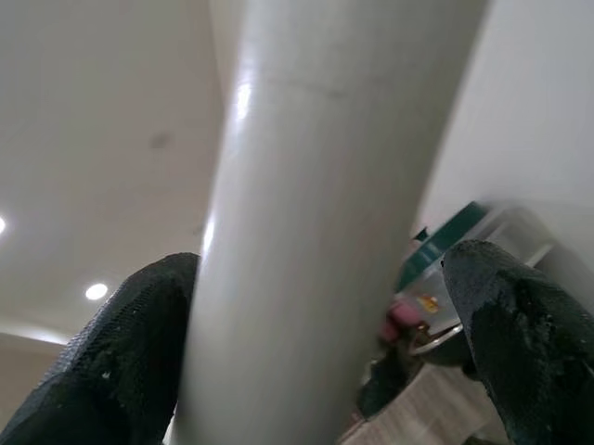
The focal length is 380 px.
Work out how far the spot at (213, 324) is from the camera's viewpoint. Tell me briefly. 68 mm, roughly.
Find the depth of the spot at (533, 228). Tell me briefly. 875 mm, roughly.
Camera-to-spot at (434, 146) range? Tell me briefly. About 62 mm from the camera.
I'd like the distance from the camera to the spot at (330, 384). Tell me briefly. 66 mm, roughly.
